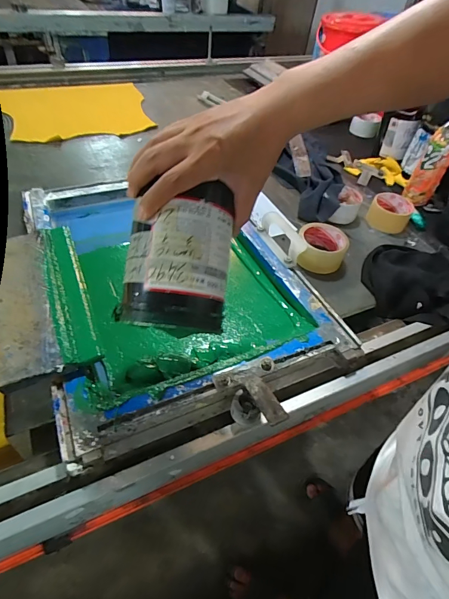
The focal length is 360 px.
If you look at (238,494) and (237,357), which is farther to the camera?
(238,494)

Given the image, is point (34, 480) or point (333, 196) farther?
point (333, 196)

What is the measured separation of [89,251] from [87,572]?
0.970 meters

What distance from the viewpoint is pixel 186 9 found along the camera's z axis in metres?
1.979

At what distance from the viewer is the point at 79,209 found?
0.717m

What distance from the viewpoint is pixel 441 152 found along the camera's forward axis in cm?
78.3

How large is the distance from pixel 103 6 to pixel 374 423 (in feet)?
7.948

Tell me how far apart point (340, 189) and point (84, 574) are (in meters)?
1.256

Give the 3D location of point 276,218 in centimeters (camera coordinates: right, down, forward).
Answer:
(9.6, -14.9, 65.4)

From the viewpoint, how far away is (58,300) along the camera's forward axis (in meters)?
0.484

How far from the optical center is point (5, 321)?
458mm

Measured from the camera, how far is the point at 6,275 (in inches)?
20.18

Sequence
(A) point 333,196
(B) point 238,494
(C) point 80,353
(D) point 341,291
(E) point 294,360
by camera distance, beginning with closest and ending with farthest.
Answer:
(C) point 80,353
(E) point 294,360
(D) point 341,291
(A) point 333,196
(B) point 238,494

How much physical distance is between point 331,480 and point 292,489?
0.489 ft

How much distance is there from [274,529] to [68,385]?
38.74 inches

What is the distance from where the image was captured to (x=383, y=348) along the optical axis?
21.39 inches

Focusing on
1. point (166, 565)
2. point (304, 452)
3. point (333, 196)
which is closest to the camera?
point (333, 196)

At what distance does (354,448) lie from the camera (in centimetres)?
134.8

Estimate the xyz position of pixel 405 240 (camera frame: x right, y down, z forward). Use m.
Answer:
(0.395, -0.130, 0.778)

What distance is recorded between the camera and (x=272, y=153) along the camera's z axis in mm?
344

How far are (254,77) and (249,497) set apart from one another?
4.867 feet

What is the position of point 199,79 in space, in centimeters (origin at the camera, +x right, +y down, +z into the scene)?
(-9.4, -81.3, 131.6)

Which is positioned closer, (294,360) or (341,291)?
(294,360)
